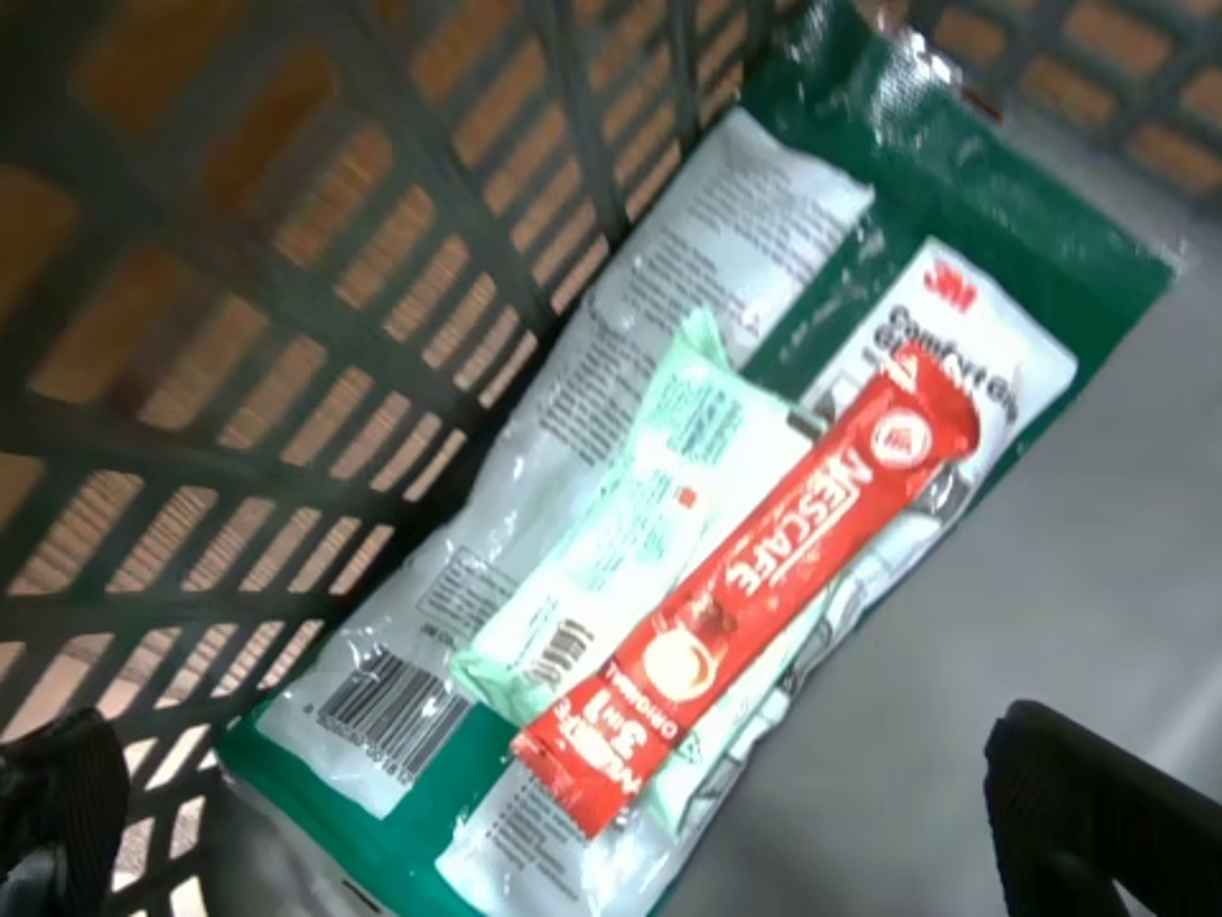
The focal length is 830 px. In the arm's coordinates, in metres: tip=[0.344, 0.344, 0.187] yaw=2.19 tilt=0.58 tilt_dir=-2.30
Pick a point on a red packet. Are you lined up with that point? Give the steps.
Red packet: pixel (602, 737)
Where the gripper would land: (621, 637)
Gap right in the image ≈ -0.005 m
Gap up in the image ≈ -0.026 m
Image right, in the arm's axes = (cos(yaw), sin(yaw)) = (cos(2.19), sin(2.19)) = (-0.580, 0.814)
Image up, in the arm's axes = (-sin(yaw), cos(yaw)) = (-0.814, -0.580)
Move = gap right × image right + gap up × image up = -0.005 × (-0.580, 0.814) + (-0.026) × (-0.814, -0.580) = (0.024, 0.011) m
New position = tip + move = (0.344, 0.344) + (0.024, 0.011) = (0.368, 0.355) m
Length of the move = √(0.024² + 0.011²) = 0.026 m
Lined up (within 0.02 m)? 0.026 ≥ 0.02, so no
